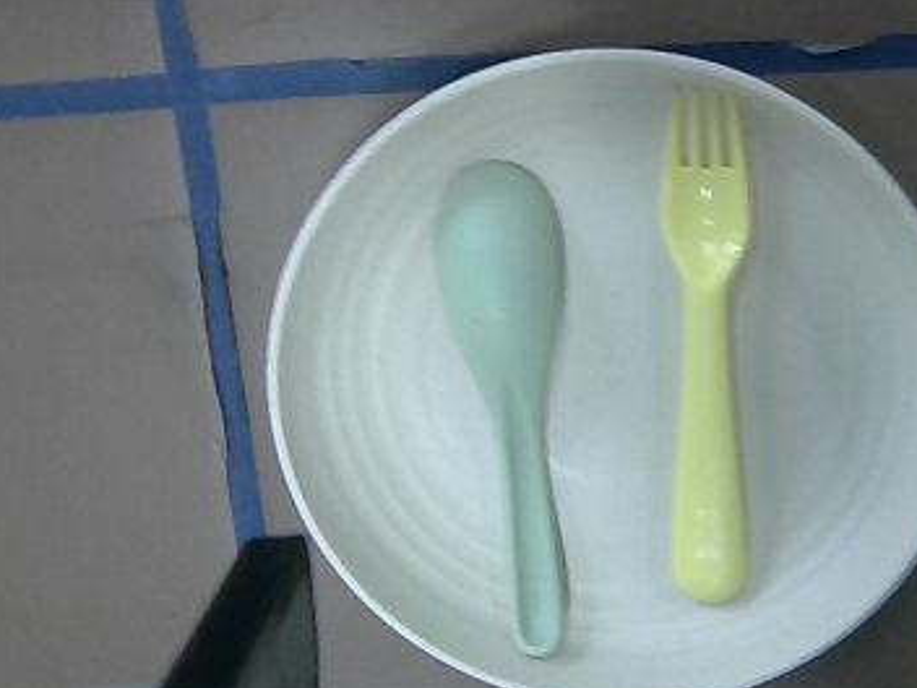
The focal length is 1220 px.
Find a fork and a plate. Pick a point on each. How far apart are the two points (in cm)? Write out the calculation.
Fork: pixel (704, 175), depth ≈ 34.8 cm
Plate: pixel (847, 311), depth ≈ 36.7 cm
Difference across the image ≈ 6.0 cm
Depth difference = 36.7 - 34.8 = 1.9 cm
Straight-line distance = √(difference across the image² + depth difference²) = √(6.0² + 1.9²) = 6.3 cm
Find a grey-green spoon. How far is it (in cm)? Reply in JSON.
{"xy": [496, 233], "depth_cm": 34.9}
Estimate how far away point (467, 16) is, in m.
0.347
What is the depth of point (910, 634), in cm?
39.9
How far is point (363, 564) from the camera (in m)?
0.372
